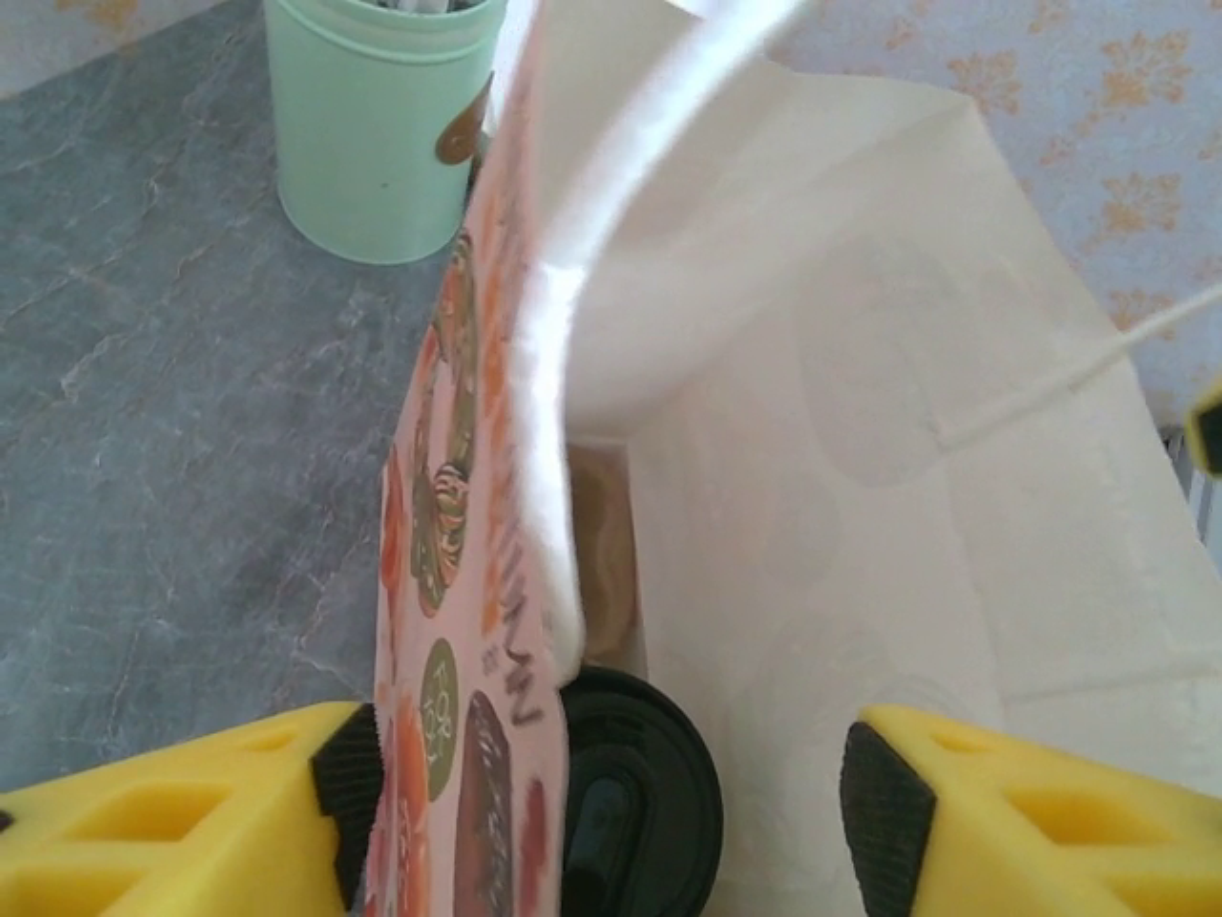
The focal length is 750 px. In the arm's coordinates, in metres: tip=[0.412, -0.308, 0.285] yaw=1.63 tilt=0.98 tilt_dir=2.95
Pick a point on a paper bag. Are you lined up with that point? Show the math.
Paper bag: pixel (905, 495)
Going straight down, the gripper lands at: (403, 820)
Offset right in the picture ≈ 0.121 m
Offset up in the picture ≈ 0.084 m
Picture right, in the arm's axes = (cos(yaw), sin(yaw)) = (cos(1.63), sin(1.63)) = (-0.059, 0.998)
Picture up, in the arm's axes = (-sin(yaw), cos(yaw)) = (-0.998, -0.059)
Move = offset right × picture right + offset up × picture up = 0.121 × (-0.059, 0.998) + 0.084 × (-0.998, -0.059) = (-0.091, 0.116) m
Goal = tip + move = (0.412, -0.308) + (-0.091, 0.116) = (0.321, -0.192) m
Length of the move = √((-0.091)² + 0.116²) = 0.147 m
Lined up (within 0.02 m)? 0.147 ≥ 0.02, so no
